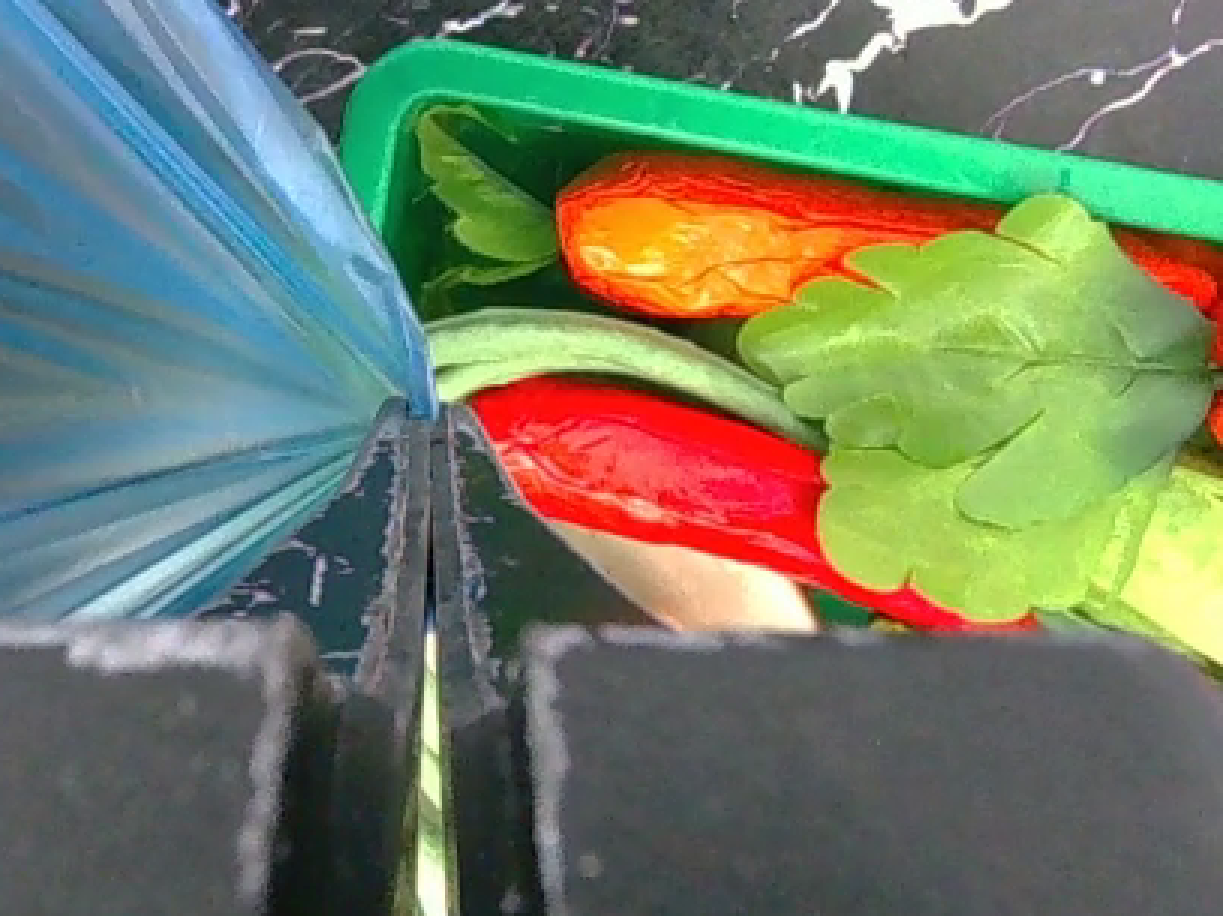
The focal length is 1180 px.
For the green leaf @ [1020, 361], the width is 68 mm.
